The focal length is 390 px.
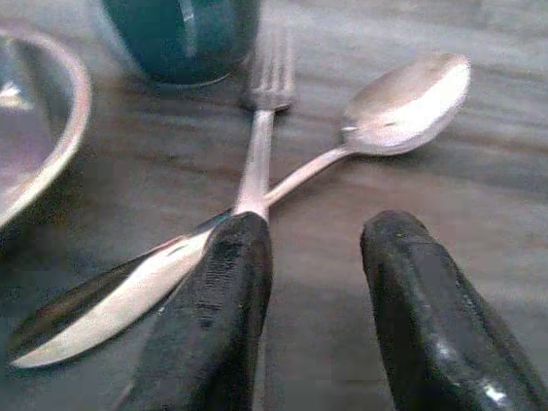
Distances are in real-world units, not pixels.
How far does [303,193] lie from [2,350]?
9.0 cm

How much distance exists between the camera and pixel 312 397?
86mm

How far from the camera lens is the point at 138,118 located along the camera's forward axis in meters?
0.152

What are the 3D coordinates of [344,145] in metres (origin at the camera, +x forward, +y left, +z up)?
(0.146, -0.026, 0.023)

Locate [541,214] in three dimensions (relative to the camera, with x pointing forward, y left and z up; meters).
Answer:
(0.132, -0.092, -0.003)

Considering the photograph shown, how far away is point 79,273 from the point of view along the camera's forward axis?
0.105 m

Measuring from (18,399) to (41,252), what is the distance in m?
0.038

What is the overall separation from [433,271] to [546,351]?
0.058m

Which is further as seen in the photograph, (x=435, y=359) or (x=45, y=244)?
(x=45, y=244)

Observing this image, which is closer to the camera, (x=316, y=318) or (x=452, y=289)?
(x=452, y=289)

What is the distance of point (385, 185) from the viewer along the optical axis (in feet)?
0.444

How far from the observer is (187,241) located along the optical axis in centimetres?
11.1

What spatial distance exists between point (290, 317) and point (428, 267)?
0.042 m

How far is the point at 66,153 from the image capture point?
99 millimetres

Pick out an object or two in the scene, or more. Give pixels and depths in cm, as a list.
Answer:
- crossed fork [262,136]: 14.6 cm

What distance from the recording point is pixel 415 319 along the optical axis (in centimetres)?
6.1

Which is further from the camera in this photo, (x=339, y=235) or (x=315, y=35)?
(x=315, y=35)

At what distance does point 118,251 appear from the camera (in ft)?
0.362
